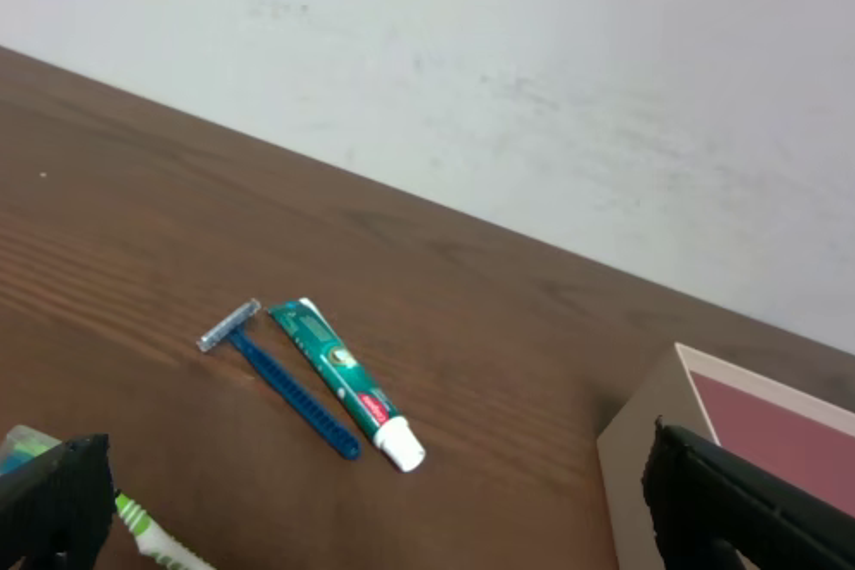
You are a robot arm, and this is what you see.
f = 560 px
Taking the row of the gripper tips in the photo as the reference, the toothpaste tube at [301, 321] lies above it.
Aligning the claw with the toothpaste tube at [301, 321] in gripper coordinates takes 0.04 m to the left and 0.12 m down.
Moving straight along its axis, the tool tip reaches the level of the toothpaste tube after 0.24 m.
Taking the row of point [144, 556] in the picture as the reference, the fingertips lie above it.
